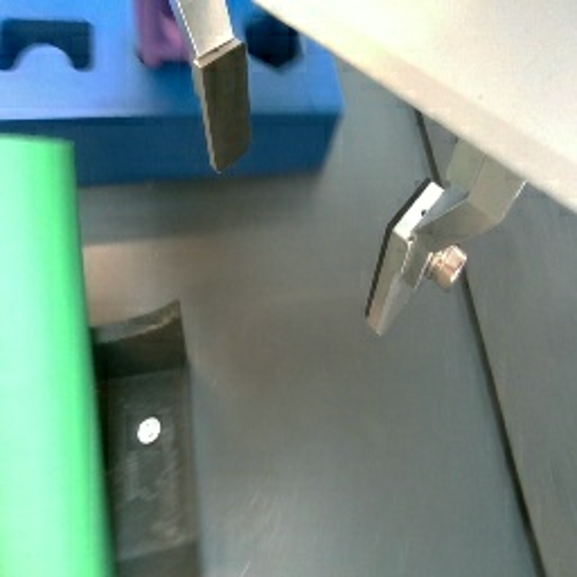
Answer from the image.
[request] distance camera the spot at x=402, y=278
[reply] about 12.3 cm
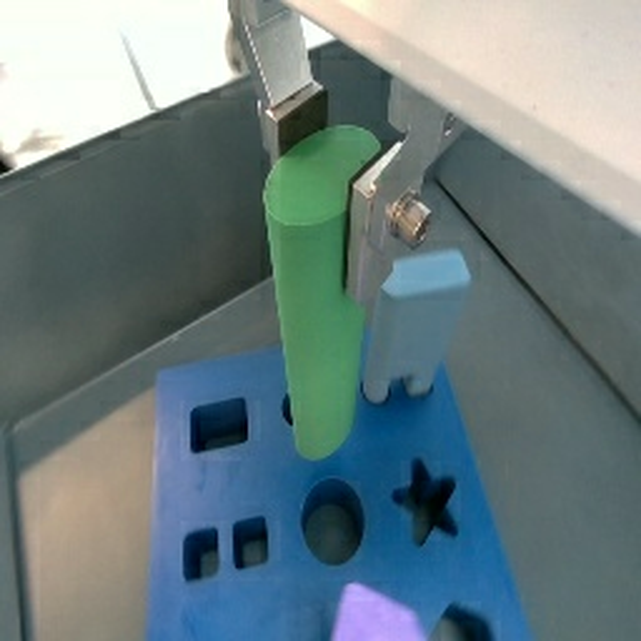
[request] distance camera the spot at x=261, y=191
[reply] about 37.5 cm
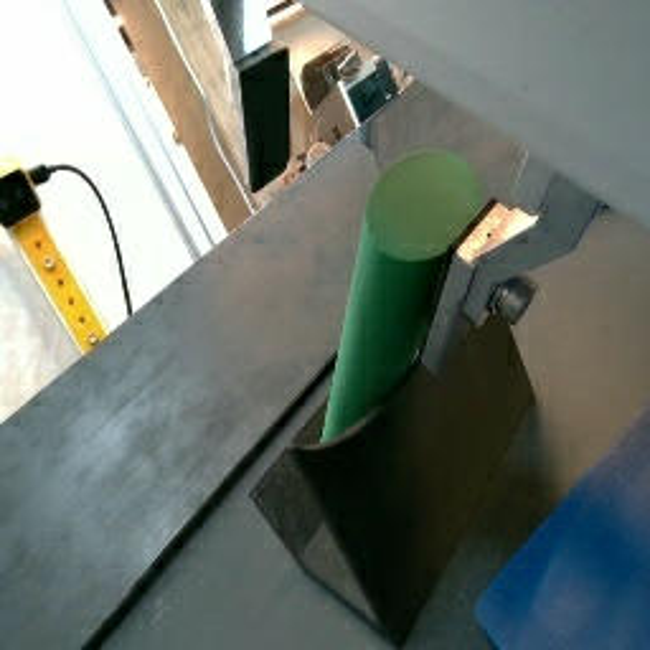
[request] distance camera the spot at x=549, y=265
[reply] about 28.9 cm
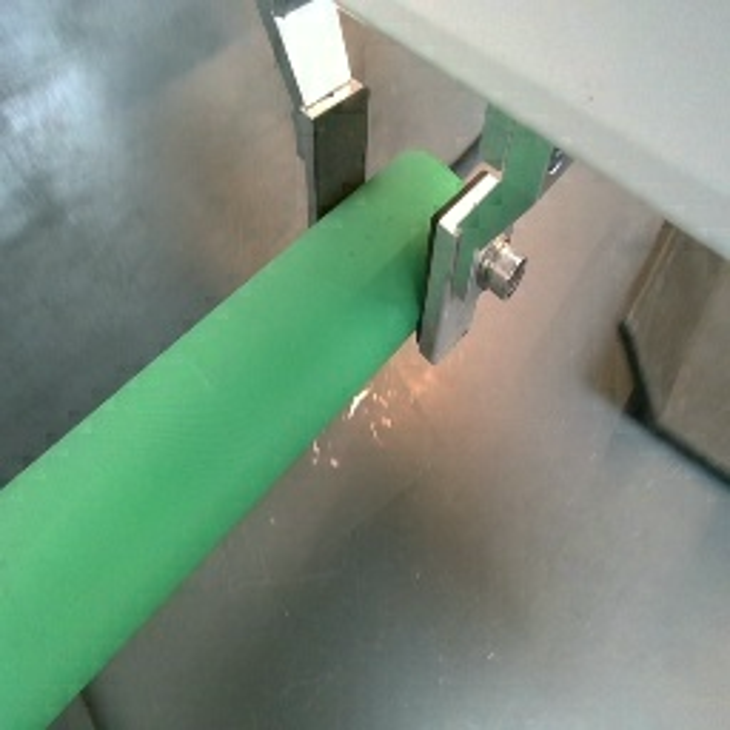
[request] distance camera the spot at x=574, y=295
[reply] about 23.8 cm
